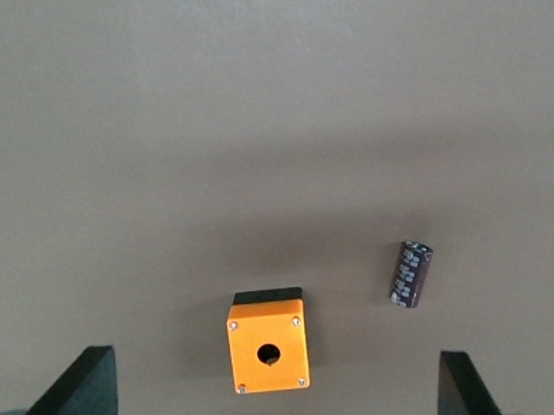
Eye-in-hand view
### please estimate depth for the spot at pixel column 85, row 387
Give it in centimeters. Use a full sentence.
The distance between the lens and the spot at pixel column 85, row 387 is 13.7 centimeters.

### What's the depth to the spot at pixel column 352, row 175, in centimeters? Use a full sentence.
The camera sees the spot at pixel column 352, row 175 at a depth of 54.9 centimeters.

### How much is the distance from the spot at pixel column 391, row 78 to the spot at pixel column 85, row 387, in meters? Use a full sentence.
As the crow flies, the spot at pixel column 391, row 78 to the spot at pixel column 85, row 387 is 0.448 meters.

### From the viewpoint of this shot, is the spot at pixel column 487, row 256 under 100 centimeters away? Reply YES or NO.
YES

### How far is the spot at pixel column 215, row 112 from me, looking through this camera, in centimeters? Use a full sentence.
The spot at pixel column 215, row 112 lies at roughly 53.8 centimeters from the camera.

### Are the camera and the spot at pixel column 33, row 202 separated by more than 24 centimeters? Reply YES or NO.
YES

